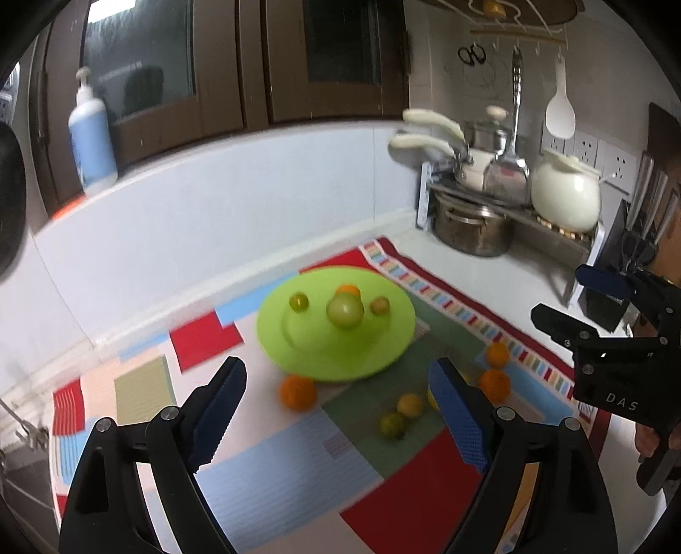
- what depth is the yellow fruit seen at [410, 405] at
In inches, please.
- 9.5 in.
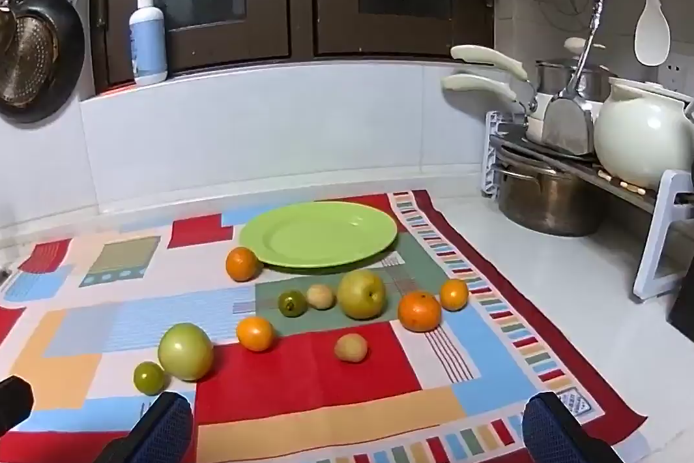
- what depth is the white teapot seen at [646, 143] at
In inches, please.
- 14.1 in.
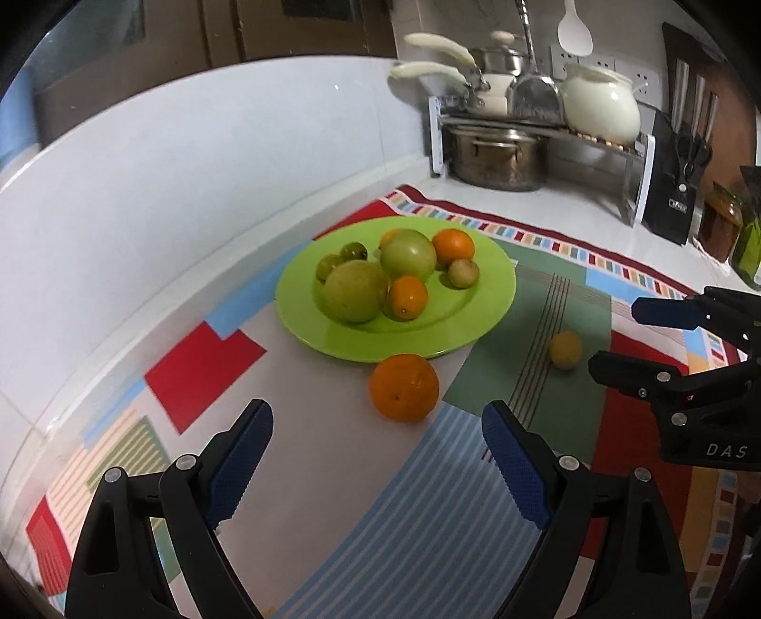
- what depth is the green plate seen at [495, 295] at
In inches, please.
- 8.8 in.
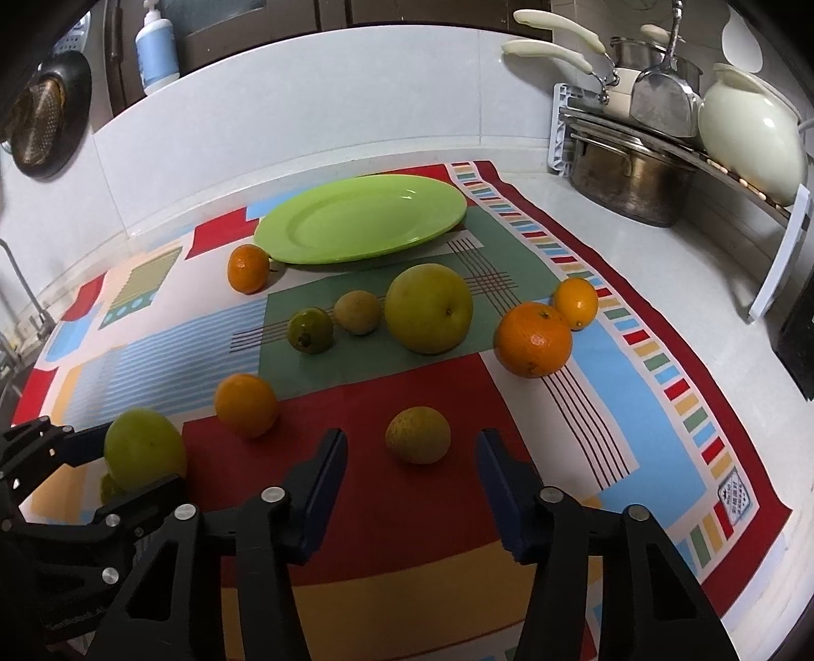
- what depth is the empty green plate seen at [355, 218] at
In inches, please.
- 12.2 in.
